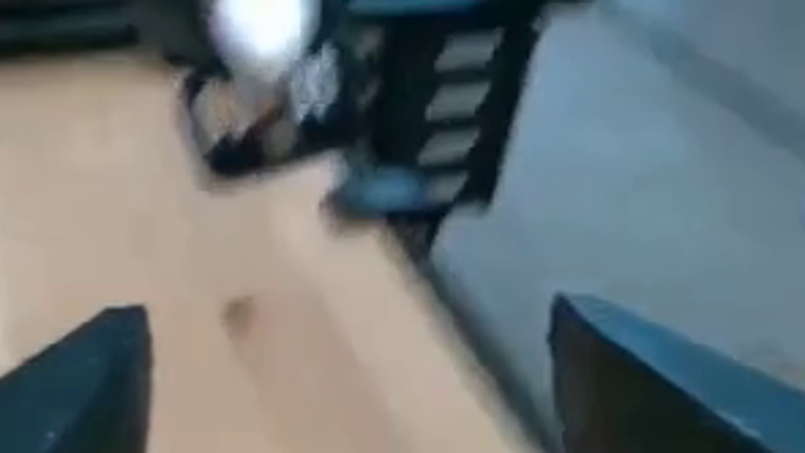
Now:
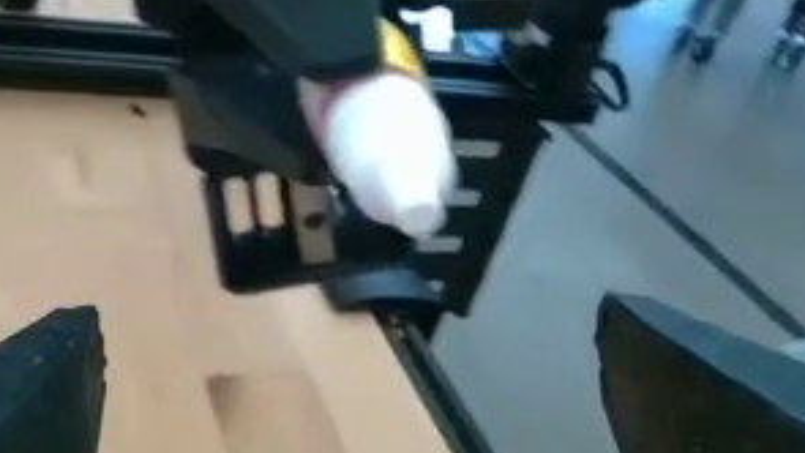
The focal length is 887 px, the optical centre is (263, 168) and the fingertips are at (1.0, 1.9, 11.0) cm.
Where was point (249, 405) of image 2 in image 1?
[264, 321]
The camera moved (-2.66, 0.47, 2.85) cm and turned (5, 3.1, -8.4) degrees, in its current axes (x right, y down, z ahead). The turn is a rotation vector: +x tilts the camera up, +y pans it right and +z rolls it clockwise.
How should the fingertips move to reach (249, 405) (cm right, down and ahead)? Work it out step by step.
Same point in image 1: (264, 321)
Lens distortion: small
Without the rotation = (264, 321) rotated by (-5, -3.1, 8.4) degrees = (187, 397)
Parallax in x = 187 − 249 = -62 px
Pixels from centre = 187 − 263 = -76 px
Depth = (focal length × move right − pixels from centre × move ahead) ÷ parallax = (887 × (-2.66) − (-76) × 2.85) ÷ (-62) = (-2359.42 − (-216.6)) ÷ (-62) = -2142.82 ÷ (-62) = 34.6 cm
Right of the camera = (x − centre x) × depth ÷ focal length = (249 − 263) × 34.6 ÷ 887 = -0.5 cm
Down from the camera = (y − centre y) × depth ÷ focal length = (405 − 168) × 34.6 ÷ 887 = 9.2 cm
From the fingertips = (right, down, depth) − fingertips = (-0.5, 9.2, 34.6) − (1.0, 1.9, 11.0) = (-1.5, 7.3, 23.6) cm
Between the fingers? no
